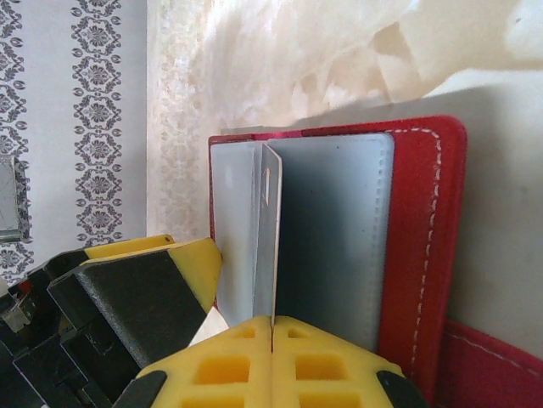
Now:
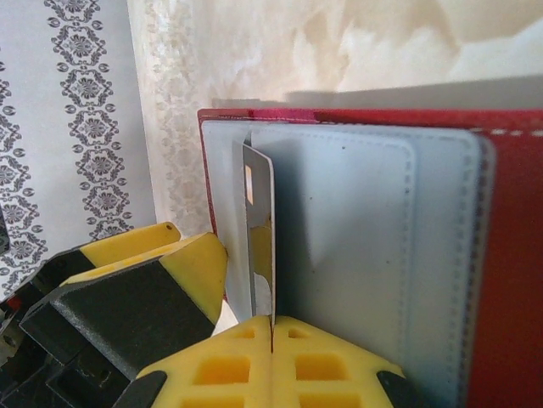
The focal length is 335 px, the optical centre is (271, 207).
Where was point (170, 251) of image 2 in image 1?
[176, 245]
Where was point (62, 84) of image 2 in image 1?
[75, 107]
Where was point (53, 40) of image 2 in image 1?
[73, 67]
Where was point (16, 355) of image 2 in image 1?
[31, 323]
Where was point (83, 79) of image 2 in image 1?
[95, 104]
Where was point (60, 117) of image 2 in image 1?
[68, 136]
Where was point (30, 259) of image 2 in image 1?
[14, 269]
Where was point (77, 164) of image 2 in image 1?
[77, 181]
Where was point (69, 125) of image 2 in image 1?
[76, 144]
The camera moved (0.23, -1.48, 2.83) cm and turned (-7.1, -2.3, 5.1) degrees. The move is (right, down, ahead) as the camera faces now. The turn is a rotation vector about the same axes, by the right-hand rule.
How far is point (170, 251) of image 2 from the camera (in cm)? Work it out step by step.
In image 1: (176, 245)
Lens distortion: small
Without the rotation = (176, 245) rotated by (7.1, 2.3, -5.1) degrees = (193, 211)
Shift in y = 211 − 251 = -40 px
Pixels from centre = 211 − 207 = 4 px
Depth = (focal length × move down − pixels from centre × move ahead) ÷ shift = (335 × (-1.48) − 4 × 2.83) ÷ (-40) = (-495.8 − 11.32) ÷ (-40) = -507.12 ÷ (-40) = 12.7 cm
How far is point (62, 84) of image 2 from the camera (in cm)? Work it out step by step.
In image 1: (75, 107)
Lens distortion: small
Without the rotation = (75, 107) rotated by (7.1, 2.3, -5.1) degrees = (75, 81)
Shift in x = 75 − 62 = 13 px
Pixels from centre = 75 − 271 = -196 px
Depth = (focal length × move right − pixels from centre × move ahead) ÷ shift = (335 × 0.23 − (-196) × 2.83) ÷ 13 = (77.05 − (-554.68)) ÷ 13 = 631.73 ÷ 13 = 48.6 cm
